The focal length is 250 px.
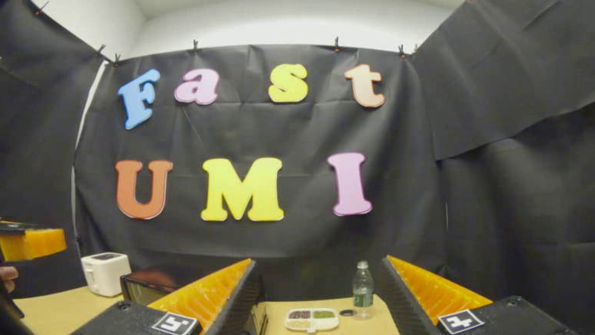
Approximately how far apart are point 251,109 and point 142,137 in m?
0.57

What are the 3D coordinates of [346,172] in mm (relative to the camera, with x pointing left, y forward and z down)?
(-213, 1071, 25)

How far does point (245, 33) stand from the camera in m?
1.37

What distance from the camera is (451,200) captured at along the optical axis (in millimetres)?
941

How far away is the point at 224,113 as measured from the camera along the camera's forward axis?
43.01 inches

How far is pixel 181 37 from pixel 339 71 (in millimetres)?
1318

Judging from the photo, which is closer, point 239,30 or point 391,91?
point 391,91

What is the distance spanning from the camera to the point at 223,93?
3.689 ft

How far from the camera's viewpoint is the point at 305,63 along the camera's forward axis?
1217mm

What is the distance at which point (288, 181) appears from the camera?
1.06 m

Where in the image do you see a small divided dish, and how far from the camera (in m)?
(311, 319), 0.631 m

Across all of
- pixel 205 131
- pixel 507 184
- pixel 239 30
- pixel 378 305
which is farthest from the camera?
pixel 239 30

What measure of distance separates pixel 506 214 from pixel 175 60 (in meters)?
1.75

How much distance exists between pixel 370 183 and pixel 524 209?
677 millimetres

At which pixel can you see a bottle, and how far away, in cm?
[363, 289], 62.5 cm

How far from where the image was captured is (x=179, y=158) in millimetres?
1020

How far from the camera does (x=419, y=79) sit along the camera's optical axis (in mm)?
1147

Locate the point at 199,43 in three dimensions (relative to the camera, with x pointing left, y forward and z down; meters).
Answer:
(0.614, 1.250, -0.852)

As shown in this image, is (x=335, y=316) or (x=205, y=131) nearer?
(x=335, y=316)
